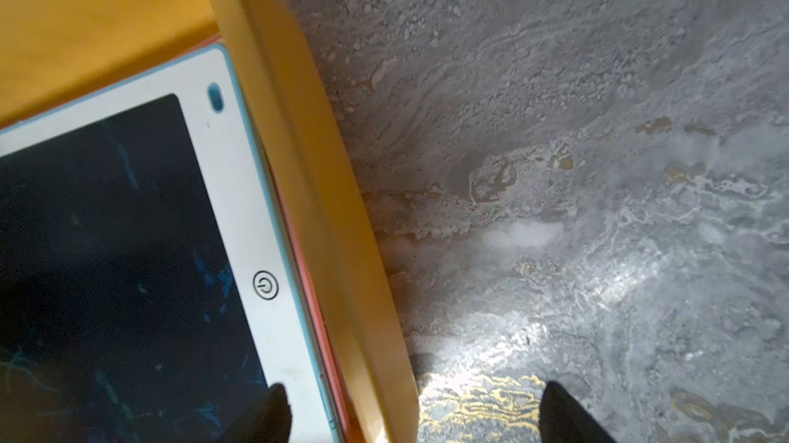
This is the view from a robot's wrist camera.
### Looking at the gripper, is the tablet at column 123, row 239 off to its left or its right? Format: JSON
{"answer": "left"}

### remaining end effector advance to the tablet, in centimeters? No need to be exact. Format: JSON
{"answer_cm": 6}

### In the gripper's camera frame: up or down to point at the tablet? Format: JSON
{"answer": "up"}

